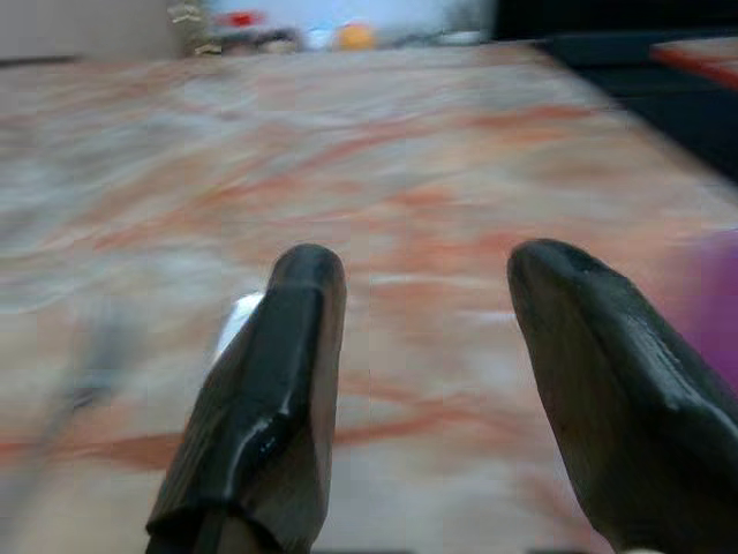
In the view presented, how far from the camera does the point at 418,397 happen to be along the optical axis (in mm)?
171

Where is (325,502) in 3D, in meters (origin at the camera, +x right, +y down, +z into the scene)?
(-0.007, 0.036, 0.074)

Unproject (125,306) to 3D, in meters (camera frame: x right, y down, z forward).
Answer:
(-0.120, 0.017, 0.229)

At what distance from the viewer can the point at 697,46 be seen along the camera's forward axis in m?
0.781

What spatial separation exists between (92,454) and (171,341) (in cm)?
5.7

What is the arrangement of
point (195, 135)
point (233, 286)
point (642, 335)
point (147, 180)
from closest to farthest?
point (642, 335) → point (233, 286) → point (147, 180) → point (195, 135)

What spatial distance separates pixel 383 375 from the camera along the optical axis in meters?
0.181

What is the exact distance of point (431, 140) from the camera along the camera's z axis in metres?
0.401

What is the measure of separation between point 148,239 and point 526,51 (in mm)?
703

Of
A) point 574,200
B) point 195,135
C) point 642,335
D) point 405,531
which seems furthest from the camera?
point 195,135

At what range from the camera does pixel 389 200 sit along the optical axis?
0.310m

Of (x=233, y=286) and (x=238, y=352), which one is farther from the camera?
(x=233, y=286)

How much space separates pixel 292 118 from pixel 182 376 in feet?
1.164

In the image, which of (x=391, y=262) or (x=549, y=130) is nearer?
(x=391, y=262)

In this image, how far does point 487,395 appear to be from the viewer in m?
0.170

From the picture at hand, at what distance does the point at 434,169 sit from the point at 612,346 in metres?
0.299

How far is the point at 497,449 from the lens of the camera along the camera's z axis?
0.151 m

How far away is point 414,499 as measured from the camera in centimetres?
13.9

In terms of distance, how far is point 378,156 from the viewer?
14.86 inches

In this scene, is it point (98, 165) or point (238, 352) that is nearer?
point (238, 352)

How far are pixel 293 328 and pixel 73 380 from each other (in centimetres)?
16.9

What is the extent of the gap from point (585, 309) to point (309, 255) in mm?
50

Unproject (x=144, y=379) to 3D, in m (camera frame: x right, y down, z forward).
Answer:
(-0.090, 0.043, 0.188)
